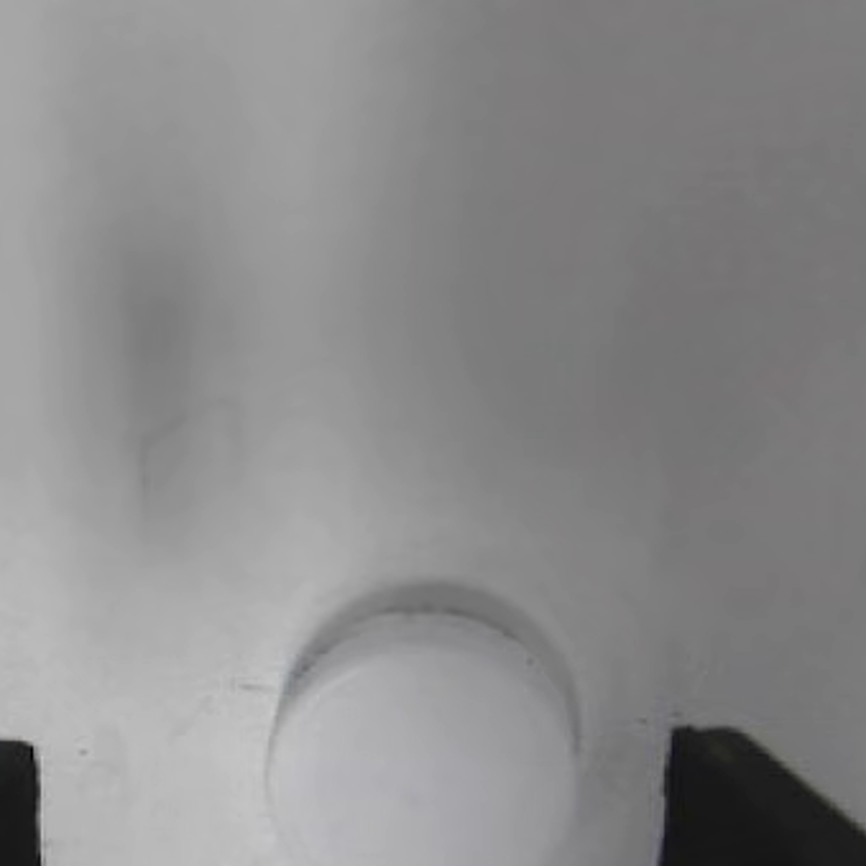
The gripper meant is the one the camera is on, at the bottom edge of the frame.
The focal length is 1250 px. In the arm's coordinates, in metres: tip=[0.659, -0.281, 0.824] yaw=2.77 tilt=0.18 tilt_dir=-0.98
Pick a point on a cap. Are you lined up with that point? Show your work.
Cap: pixel (425, 747)
Where the gripper would land: (395, 662)
Gap right in the picture ≈ 0.004 m
Gap up in the picture ≈ -0.011 m
Picture right, in the arm's axes = (cos(yaw), sin(yaw)) = (cos(2.77), sin(2.77)) = (-0.932, 0.363)
Picture up, in the arm's axes = (-sin(yaw), cos(yaw)) = (-0.363, -0.932)
Move = gap right · picture right + gap up · picture up = 0.004 · (-0.932, 0.363) + (-0.011) · (-0.363, -0.932) = (0.000, 0.012) m
Goal = tip + move = (0.659, -0.281) + (0.000, 0.012) = (0.659, -0.269) m
Length of the move = √(0.000² + 0.012²) = 0.012 m
Lined up (within 0.02 m)? 0.012 < 0.02, so yes
